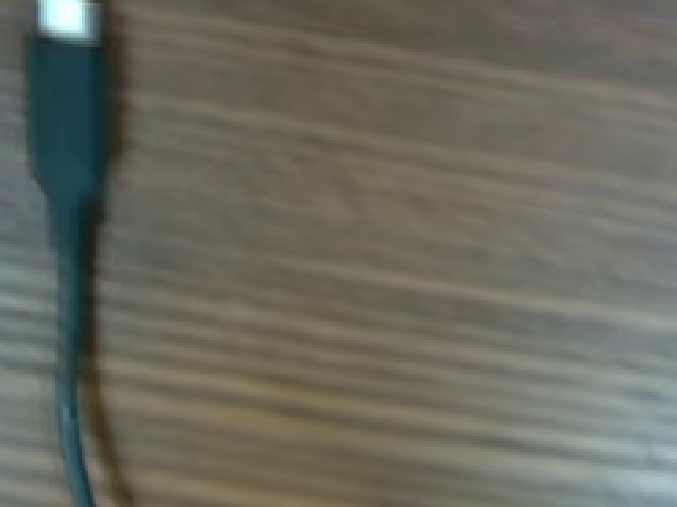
how far away is pixel (637, 146) from the camera in this shot
=> Around 5.6 inches
please estimate depth for pixel (404, 470)
=> Around 6.6 inches
What distance separates pixel (349, 15) from the camera?
=> Around 5.3 inches
Distance between pixel (404, 470) and pixel (349, 15) please
=> Around 3.2 inches
What's the depth to pixel (612, 322)?
=> Around 6.1 inches
What's the range from the camera to pixel (89, 209)?
=> Around 5.7 inches
What's the camera depth reading for pixel (648, 264)?
=> Around 5.9 inches
